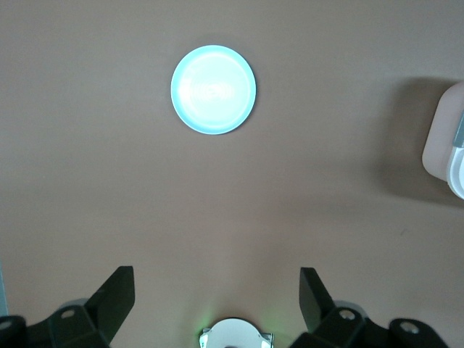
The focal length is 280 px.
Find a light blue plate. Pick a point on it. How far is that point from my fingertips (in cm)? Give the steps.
Where the fingertips would meet: pixel (216, 283), depth ≈ 16.4 cm
Light blue plate: pixel (212, 89), depth ≈ 60.9 cm
Forward = object depth - fingertip depth = 60.9 - 16.4 = 44.5 cm
Right of the fingertips ≈ -3.6 cm
Down from the fingertips ≈ -25.2 cm
Total distance = √(forward² + right² + down²) = √(44.5² + (-3.6)² + (-25.2)²) = 51.3 cm
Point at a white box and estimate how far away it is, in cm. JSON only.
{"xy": [445, 141], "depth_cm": 51.1}
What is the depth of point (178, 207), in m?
0.683
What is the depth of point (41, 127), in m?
0.671
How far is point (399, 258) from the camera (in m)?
0.659
